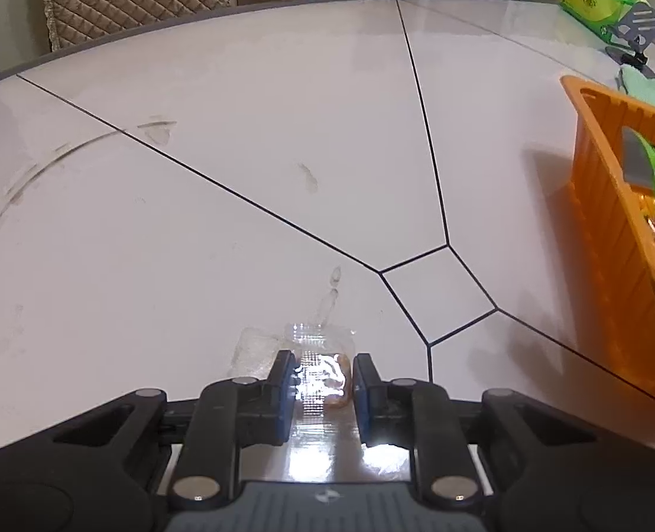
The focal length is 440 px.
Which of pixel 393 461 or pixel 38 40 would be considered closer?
pixel 393 461

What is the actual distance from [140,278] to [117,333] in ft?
0.103

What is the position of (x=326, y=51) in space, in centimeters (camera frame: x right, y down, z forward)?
(-0.1, -18.7, 35.2)

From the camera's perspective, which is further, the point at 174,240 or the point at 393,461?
the point at 174,240

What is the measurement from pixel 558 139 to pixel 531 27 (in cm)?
27.2

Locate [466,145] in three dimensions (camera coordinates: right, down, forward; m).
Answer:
(0.096, -0.083, 0.287)

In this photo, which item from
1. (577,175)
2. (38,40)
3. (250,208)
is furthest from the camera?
(38,40)

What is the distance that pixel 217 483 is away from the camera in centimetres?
6.2

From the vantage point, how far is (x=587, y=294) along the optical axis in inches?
8.63

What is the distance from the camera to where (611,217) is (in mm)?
198

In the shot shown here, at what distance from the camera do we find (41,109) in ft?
0.929

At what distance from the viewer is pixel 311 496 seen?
0.061 m

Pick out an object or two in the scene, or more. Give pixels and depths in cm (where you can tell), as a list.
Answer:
- clear-wrapped snack [316,374]
- orange tray [616,116]: 24.3 cm
- white table [219,188]: 24.2 cm

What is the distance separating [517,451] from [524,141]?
0.287m

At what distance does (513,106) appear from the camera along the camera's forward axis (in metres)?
0.330

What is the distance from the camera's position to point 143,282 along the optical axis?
20.1cm

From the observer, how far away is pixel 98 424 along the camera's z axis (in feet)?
0.259

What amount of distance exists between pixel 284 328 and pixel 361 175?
110 mm
